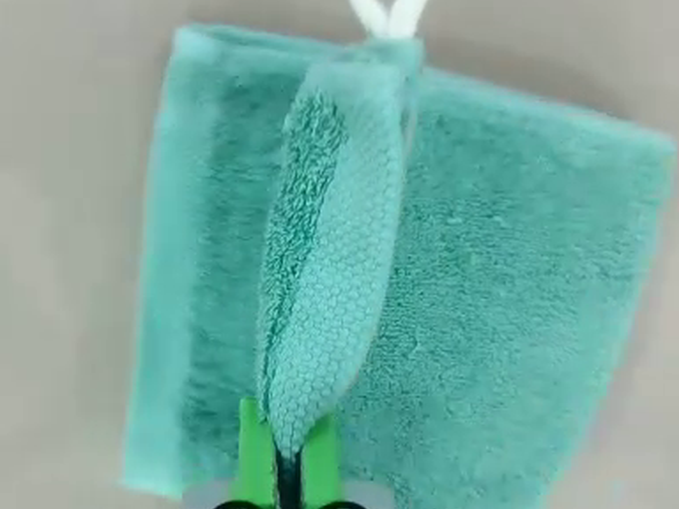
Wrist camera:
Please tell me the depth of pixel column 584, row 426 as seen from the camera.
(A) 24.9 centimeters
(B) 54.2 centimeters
A
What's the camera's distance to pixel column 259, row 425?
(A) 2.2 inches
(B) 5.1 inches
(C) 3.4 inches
B
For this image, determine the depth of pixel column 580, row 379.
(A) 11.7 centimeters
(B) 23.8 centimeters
B
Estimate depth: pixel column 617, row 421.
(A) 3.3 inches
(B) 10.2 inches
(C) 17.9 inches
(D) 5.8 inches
B
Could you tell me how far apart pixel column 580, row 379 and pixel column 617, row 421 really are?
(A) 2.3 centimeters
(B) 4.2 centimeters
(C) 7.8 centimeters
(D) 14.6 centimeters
B
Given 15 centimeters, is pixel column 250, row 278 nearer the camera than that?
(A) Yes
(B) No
B
